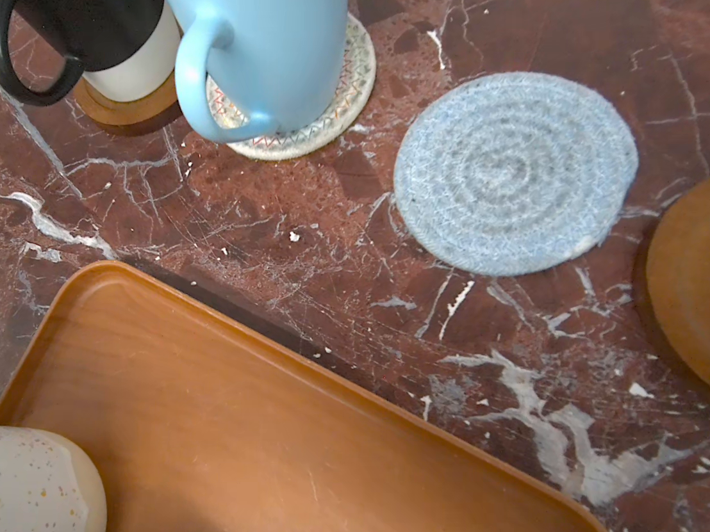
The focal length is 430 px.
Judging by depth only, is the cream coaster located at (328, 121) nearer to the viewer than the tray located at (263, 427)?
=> no
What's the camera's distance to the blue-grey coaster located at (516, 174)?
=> 24.3 cm
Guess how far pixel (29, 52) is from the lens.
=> 32.3 cm
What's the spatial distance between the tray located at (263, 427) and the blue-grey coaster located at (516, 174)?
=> 17.3 cm
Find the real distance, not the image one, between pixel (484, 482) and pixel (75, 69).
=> 29.8 cm
